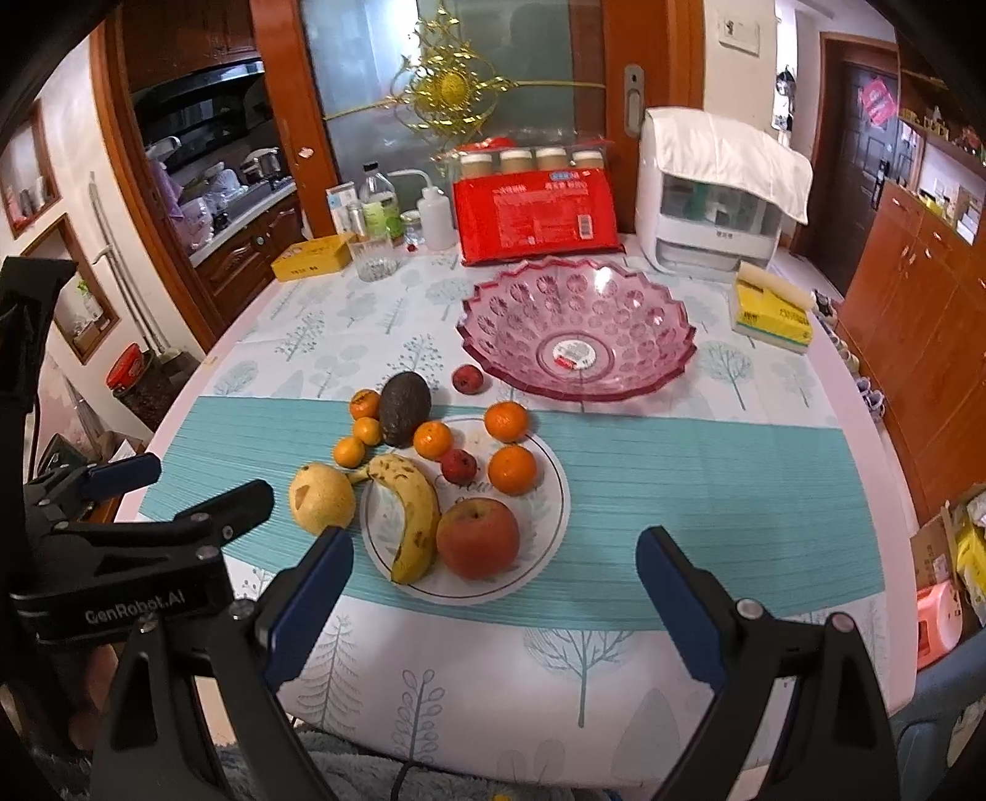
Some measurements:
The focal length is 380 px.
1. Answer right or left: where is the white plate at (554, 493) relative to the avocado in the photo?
right
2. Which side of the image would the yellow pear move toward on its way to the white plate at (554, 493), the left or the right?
right
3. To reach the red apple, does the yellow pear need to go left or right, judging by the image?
right
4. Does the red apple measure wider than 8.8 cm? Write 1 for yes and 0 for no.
0
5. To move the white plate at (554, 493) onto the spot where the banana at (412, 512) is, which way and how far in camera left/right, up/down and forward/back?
left: 13.0 cm / down: 1.1 cm / back: 3.2 cm
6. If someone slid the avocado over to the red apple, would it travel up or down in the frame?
down
